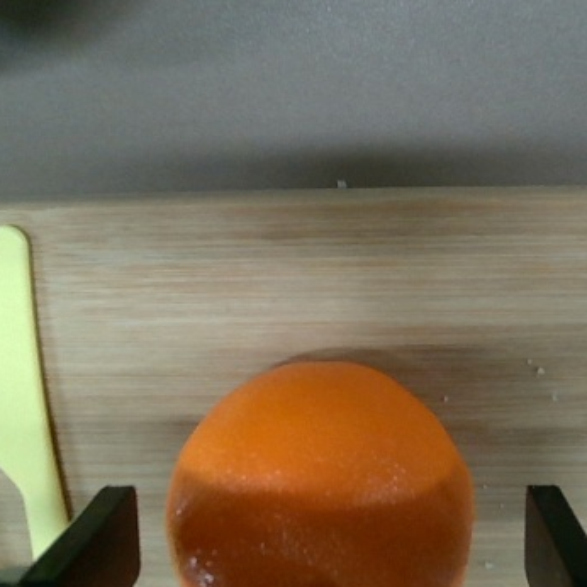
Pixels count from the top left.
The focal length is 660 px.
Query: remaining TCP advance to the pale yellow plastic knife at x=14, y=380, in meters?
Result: 0.026 m
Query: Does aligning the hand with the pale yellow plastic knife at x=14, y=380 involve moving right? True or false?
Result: false
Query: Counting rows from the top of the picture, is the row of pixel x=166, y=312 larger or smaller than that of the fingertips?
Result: smaller
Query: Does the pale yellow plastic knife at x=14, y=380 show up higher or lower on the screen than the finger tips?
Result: higher
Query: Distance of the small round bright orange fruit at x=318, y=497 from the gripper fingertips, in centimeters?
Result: 2.4 cm
